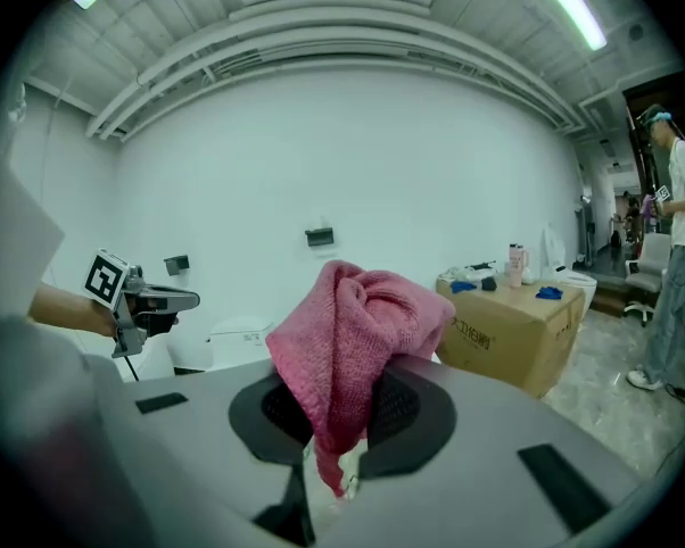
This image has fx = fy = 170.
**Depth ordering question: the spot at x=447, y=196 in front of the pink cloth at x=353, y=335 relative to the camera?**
no

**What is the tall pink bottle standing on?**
The pink bottle is standing on a cardboard box.

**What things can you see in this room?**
I can see a pink cloth, grippers, a cardboard box, a pink bottle, an office chair, a person and pipes along the ceiling.

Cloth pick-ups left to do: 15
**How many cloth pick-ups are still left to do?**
15 pick-ups

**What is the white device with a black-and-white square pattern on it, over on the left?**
It is a hand-held gripper with a square marker attached.

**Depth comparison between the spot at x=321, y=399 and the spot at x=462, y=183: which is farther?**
The spot at x=462, y=183 lies farther out.

